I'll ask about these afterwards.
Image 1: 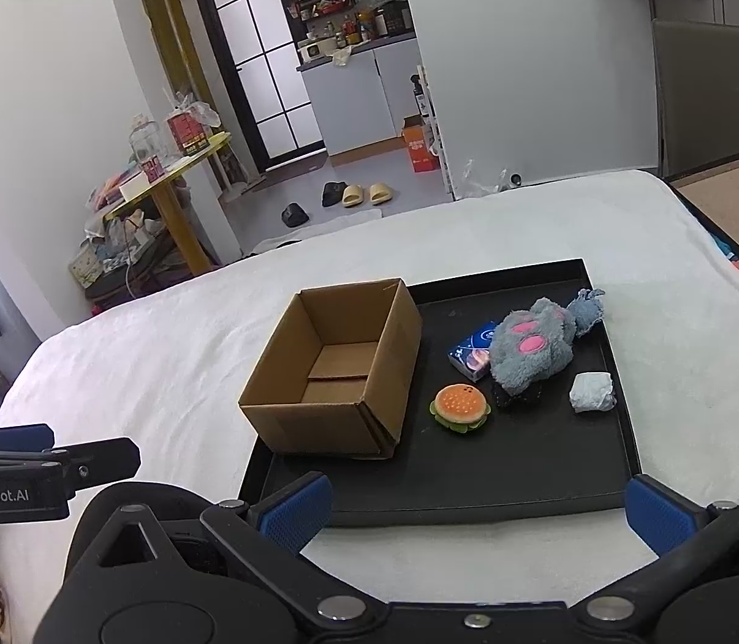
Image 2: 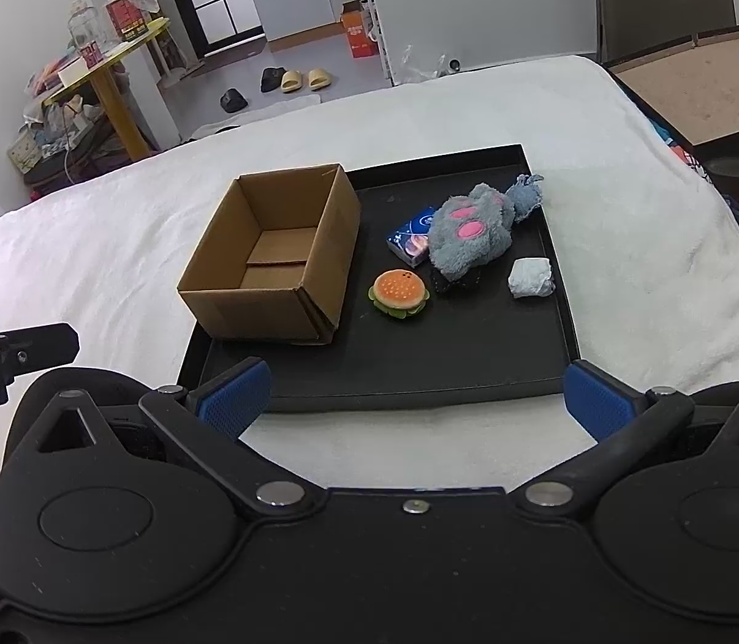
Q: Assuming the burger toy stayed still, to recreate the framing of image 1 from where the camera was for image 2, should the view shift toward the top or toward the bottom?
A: toward the top
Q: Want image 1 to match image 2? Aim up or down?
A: down
